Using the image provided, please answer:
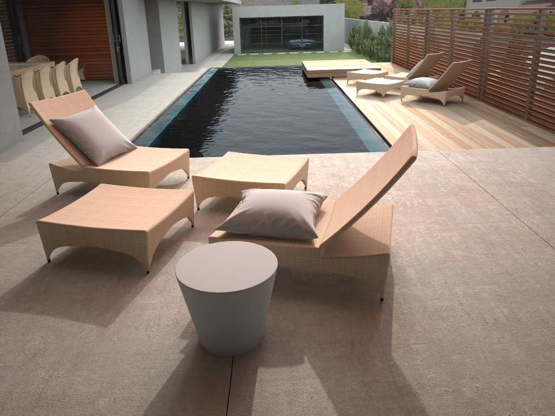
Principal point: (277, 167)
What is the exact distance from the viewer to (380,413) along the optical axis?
1.87 m

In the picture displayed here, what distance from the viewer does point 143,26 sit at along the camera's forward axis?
14.6m

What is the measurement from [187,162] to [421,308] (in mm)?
2680

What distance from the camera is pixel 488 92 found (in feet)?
30.2

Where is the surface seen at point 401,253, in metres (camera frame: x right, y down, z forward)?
(0.80, 0.55, 3.08)

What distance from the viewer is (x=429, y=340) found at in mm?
2273

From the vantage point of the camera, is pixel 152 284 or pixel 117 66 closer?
pixel 152 284

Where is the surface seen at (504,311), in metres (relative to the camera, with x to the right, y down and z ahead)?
(1.17, 0.74, 2.47)

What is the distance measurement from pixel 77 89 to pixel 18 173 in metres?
8.02

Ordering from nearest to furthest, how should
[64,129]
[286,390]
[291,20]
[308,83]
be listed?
1. [286,390]
2. [64,129]
3. [308,83]
4. [291,20]

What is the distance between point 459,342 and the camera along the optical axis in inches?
89.0

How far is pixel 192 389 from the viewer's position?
6.64ft

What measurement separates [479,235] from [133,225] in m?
2.31

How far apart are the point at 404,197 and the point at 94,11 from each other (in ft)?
52.3

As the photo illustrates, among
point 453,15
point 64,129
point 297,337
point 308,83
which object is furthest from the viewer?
point 308,83

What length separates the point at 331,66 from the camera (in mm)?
13586

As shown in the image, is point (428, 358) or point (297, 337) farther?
point (297, 337)

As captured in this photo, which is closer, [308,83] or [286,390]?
[286,390]

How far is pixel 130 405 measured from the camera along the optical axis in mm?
1950

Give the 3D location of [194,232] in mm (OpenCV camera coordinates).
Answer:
(-599, 466, 3473)

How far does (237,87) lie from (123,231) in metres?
9.51

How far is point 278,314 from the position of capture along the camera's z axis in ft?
8.20

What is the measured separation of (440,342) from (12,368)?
6.49 ft
